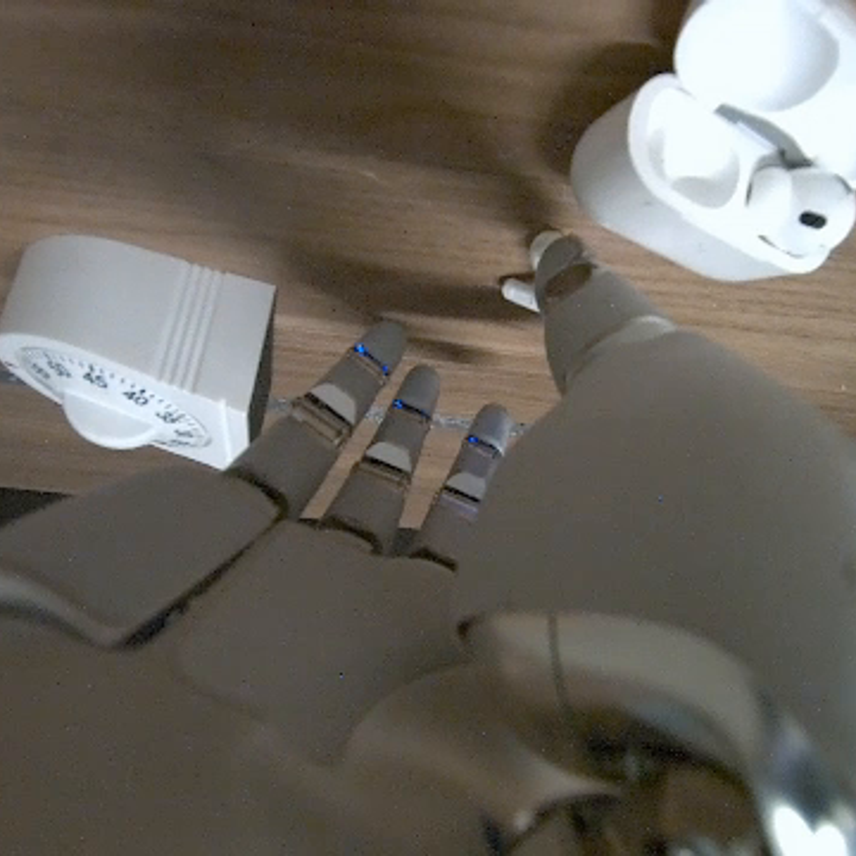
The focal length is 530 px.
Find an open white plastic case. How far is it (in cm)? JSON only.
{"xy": [759, 143], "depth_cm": 10.8}
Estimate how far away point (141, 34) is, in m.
0.111
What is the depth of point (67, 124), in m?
0.132
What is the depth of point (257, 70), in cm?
11.6
